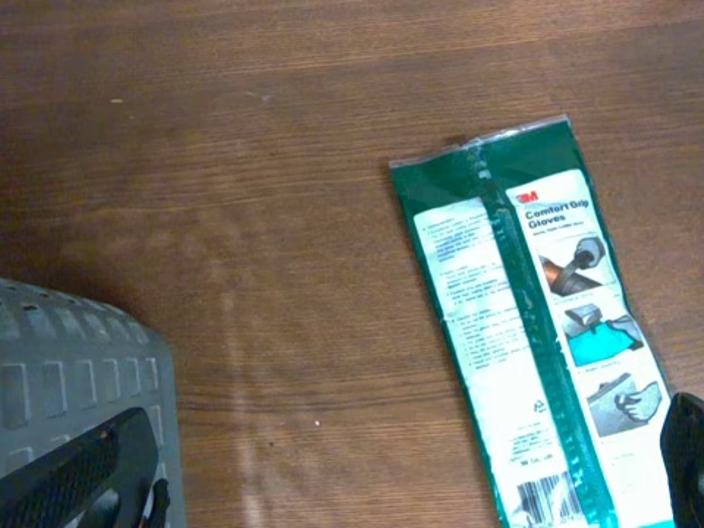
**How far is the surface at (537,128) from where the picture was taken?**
35.0 cm

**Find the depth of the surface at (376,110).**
37.8 cm

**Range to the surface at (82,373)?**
25.4 cm

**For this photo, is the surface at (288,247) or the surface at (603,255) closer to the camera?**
the surface at (603,255)

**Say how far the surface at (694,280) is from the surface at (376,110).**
27.0 cm

